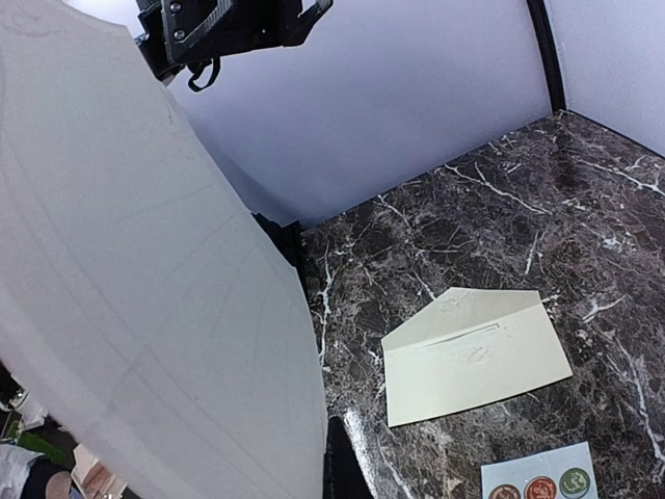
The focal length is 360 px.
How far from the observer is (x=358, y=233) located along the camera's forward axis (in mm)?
683

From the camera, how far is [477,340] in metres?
0.394

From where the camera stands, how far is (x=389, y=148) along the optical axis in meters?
0.740

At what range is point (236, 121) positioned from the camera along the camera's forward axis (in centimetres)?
66.6

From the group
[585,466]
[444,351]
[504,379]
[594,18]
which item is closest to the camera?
[585,466]

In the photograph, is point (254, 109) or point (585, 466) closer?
point (585, 466)

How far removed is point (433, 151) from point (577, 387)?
58.9cm

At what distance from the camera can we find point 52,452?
26.58 inches

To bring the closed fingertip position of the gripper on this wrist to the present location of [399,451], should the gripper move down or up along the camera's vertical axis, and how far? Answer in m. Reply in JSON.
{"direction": "down", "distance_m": 0.170}

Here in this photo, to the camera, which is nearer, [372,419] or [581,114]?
[372,419]

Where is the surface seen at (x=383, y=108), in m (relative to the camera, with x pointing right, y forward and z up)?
(0.126, 0.690, 0.292)

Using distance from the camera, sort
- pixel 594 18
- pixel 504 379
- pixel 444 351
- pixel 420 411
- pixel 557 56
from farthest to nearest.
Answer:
pixel 557 56 > pixel 594 18 > pixel 444 351 > pixel 420 411 > pixel 504 379

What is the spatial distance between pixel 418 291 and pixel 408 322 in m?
0.079

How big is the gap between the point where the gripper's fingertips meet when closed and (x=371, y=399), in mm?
350

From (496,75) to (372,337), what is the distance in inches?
24.87

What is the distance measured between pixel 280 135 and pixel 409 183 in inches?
11.35

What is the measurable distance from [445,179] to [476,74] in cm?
25.7

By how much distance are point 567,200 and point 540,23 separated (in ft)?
1.482

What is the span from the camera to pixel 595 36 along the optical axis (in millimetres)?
470

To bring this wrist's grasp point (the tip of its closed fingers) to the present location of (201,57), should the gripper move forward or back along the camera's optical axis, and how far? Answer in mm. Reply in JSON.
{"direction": "forward", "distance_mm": 128}

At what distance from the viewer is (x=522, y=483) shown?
0.255 meters

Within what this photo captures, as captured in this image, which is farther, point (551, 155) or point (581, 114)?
point (581, 114)

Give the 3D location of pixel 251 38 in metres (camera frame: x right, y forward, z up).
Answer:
(-0.059, 0.257, 0.176)

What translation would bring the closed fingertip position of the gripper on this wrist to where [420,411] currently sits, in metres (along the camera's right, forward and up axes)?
(0.111, 0.275, -0.131)

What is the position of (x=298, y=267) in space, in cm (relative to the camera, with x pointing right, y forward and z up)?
(-4.6, 69.0, -3.4)

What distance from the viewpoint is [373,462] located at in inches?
13.73

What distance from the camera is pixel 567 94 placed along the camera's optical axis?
26.14 inches
